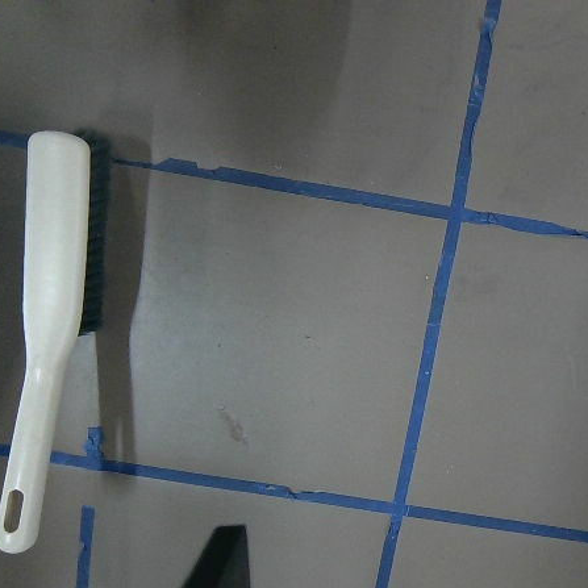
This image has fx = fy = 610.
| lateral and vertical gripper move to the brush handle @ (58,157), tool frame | 22.1 cm to the left / 13.3 cm up. |
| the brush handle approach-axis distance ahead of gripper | 24.6 cm. |
